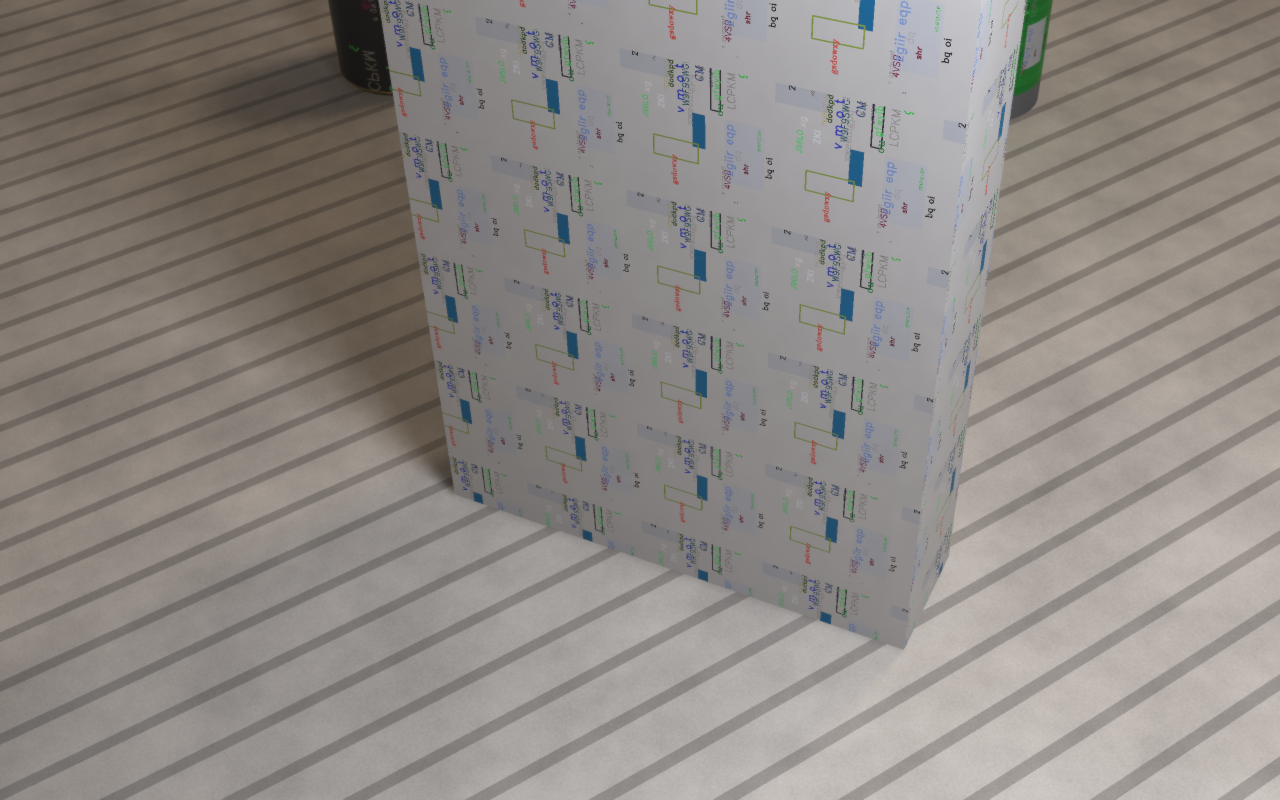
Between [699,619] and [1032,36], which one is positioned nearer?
[699,619]

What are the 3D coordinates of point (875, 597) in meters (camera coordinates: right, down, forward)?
(0.088, 0.074, 0.593)

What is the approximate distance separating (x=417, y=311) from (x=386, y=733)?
251 mm

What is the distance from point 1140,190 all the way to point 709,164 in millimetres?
406

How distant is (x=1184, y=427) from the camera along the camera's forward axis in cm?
69.3

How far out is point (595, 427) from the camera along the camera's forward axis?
607 millimetres

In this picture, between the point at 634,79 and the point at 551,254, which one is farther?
the point at 551,254

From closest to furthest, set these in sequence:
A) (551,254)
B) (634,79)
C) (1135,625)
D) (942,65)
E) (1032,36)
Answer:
(942,65) < (634,79) < (551,254) < (1135,625) < (1032,36)

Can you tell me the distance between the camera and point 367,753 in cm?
57.8

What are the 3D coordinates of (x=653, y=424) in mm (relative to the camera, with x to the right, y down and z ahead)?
(5, 9, 591)

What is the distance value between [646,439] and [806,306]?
10.3 cm

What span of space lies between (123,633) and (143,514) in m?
0.066

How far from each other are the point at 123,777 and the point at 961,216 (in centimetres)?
35.4

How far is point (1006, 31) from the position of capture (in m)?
0.465

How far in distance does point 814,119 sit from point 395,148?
1.488ft

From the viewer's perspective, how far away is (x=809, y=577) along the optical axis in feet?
1.980

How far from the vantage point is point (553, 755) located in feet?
1.884

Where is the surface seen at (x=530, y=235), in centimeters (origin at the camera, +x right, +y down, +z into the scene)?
(-3.8, -5.8, 55.9)

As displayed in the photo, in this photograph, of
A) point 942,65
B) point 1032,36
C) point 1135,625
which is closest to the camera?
point 942,65

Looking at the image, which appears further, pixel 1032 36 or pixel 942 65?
pixel 1032 36

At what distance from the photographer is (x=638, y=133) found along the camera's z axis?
1.668 feet

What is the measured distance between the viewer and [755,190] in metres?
0.501

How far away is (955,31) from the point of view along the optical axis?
17.14 inches
